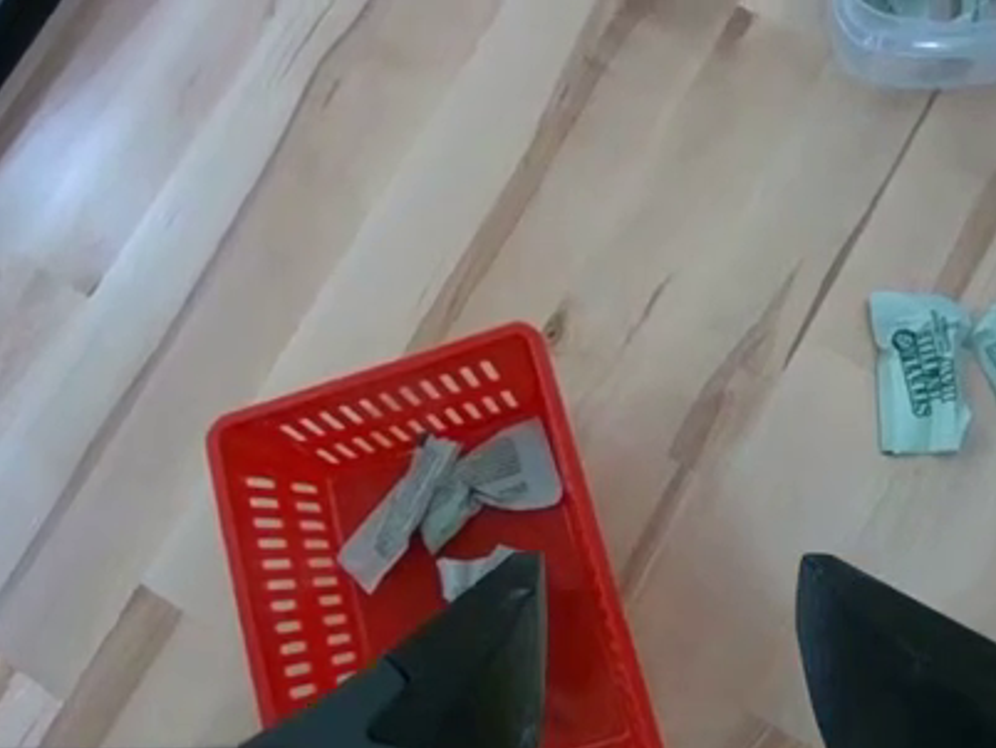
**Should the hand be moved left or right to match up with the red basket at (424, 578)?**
Left.

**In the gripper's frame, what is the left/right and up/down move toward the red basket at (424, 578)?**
75mm left; 89mm down.

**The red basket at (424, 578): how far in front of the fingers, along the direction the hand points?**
163mm.

